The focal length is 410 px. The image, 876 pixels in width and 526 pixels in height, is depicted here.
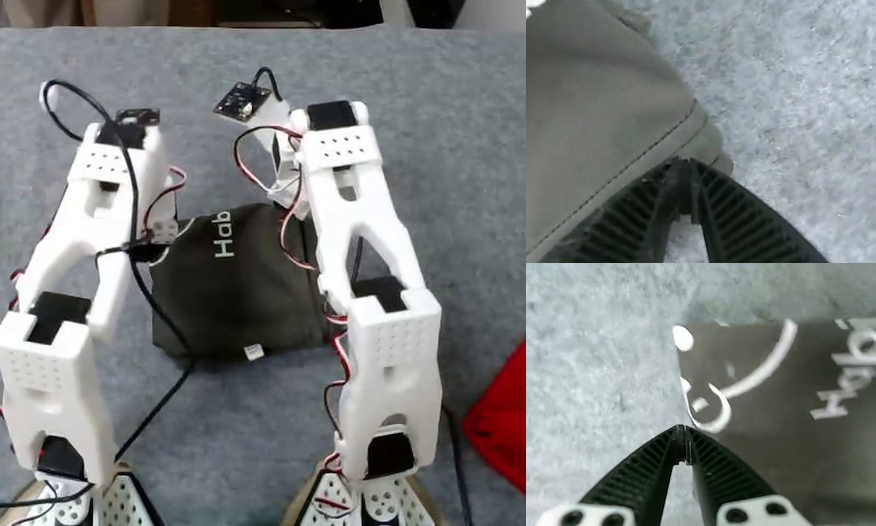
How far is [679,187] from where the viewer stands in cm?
12.2

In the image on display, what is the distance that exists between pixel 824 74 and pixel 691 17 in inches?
2.18

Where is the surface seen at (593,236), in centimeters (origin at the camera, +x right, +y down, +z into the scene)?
(-2.5, 2.4, 9.7)

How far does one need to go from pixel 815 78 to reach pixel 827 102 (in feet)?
0.04

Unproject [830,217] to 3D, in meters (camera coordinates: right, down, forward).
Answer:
(0.058, 0.038, 0.182)

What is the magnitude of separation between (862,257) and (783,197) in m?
0.05

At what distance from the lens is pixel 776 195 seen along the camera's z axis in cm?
17.6

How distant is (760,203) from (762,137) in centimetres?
5.8

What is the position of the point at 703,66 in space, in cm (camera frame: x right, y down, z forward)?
(0.1, -2.5, 15.3)

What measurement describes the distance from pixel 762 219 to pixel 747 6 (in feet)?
0.26

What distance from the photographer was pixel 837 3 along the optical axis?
0.475 feet

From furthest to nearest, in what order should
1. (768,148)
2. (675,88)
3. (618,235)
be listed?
(768,148) → (675,88) → (618,235)

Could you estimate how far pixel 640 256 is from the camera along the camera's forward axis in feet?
0.30

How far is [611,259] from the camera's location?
0.297 feet

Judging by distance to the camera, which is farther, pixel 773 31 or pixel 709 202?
pixel 773 31

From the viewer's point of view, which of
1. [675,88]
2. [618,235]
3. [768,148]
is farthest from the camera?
[768,148]

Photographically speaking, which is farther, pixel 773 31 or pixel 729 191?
pixel 773 31

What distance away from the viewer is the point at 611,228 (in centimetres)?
9.9

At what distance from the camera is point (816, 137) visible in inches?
6.53

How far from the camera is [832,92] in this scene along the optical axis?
6.23 inches

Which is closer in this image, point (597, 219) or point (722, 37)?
point (597, 219)

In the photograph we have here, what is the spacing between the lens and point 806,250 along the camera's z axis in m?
0.09
